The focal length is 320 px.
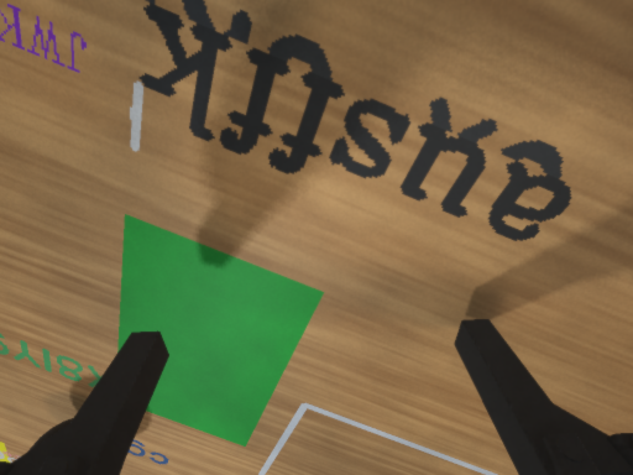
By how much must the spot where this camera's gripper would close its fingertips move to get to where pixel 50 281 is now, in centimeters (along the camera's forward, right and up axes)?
(2.9, -10.4, 1.3)

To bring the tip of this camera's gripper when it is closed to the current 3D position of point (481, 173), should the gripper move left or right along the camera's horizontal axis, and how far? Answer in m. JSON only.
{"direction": "right", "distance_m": 0.043}

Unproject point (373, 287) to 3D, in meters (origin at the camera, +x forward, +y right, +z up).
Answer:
(0.104, 0.019, -0.016)

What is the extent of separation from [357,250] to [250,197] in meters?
0.036

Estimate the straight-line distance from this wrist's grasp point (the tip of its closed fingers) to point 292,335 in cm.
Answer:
2.6

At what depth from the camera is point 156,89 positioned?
0.083 metres

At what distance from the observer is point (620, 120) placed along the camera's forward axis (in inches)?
2.81

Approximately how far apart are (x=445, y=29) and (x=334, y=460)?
18.2cm

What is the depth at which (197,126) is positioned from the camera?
86 mm

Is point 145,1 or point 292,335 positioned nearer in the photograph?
point 145,1

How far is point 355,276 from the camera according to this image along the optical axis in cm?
10.3

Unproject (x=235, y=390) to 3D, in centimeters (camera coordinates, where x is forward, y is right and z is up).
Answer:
(14.3, -3.6, -6.8)

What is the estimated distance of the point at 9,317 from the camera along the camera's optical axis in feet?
0.462

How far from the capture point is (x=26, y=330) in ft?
0.472

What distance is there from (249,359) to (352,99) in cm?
10.6

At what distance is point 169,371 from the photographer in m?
0.143

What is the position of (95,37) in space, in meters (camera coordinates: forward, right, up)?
(0.079, -0.055, 0.050)

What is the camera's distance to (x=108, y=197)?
102 millimetres

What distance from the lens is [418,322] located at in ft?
0.354

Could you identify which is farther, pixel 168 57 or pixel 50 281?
pixel 50 281

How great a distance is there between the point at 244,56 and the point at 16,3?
0.058 m

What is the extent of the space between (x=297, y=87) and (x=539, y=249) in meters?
0.079

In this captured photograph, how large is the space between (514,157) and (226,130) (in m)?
0.074

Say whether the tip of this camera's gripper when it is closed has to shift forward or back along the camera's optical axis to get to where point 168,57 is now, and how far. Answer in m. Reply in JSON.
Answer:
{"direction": "back", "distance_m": 0.018}
